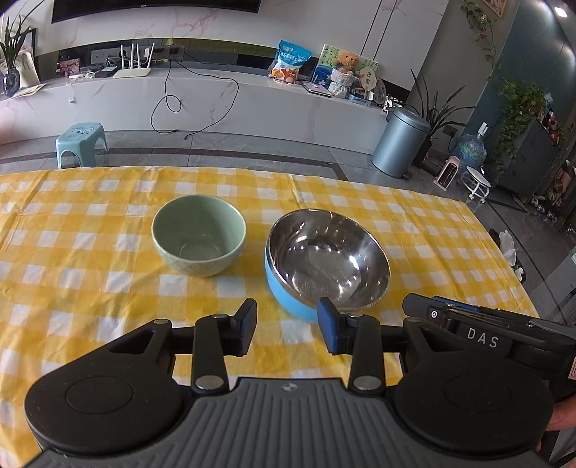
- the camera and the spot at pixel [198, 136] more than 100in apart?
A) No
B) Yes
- A)
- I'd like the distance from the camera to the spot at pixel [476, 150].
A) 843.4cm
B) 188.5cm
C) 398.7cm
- B)
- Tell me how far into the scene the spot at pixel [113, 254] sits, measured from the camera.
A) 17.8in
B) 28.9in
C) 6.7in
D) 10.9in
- D)
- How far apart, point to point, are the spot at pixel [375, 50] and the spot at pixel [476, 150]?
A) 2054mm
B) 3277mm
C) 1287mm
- C)
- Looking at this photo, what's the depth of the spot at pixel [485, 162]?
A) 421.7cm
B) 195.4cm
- B)
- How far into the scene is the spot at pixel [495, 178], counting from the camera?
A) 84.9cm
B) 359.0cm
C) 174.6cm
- C)
